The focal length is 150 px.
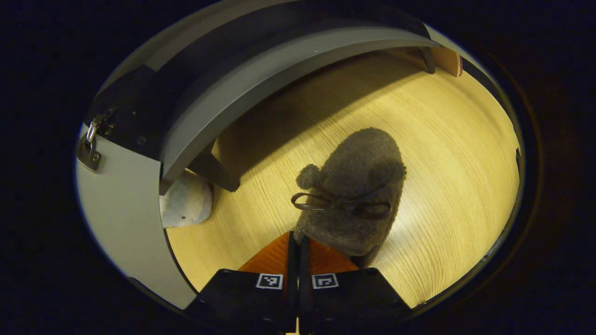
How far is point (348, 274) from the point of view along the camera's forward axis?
0.171 ft

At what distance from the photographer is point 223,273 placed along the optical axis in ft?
0.162
